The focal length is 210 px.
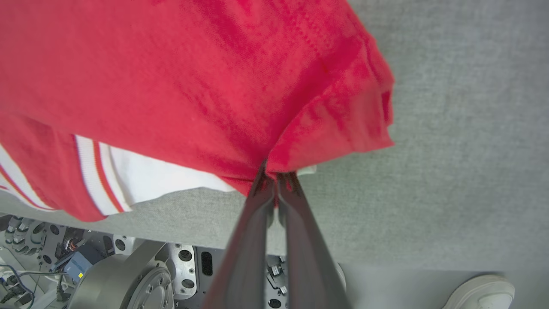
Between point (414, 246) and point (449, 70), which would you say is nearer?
point (449, 70)

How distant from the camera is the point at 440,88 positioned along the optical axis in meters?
0.09

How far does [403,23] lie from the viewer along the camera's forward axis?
0.265ft

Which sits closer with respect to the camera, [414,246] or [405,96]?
[405,96]

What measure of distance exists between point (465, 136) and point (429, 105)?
0.02 metres

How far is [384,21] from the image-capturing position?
8.1 cm

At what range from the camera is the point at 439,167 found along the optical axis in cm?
9.8

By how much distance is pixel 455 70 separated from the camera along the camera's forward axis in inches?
3.27

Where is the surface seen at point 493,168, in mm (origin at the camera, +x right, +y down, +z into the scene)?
(103, 8, 93)

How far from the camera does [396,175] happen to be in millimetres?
101

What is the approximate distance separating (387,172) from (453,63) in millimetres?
54

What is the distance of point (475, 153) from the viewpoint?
0.09 metres

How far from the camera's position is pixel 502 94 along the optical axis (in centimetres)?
8.2

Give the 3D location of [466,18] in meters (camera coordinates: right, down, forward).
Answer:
(0.075, -0.052, 0.076)

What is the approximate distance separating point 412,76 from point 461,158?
4.6 centimetres

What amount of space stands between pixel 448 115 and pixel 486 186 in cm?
4.4
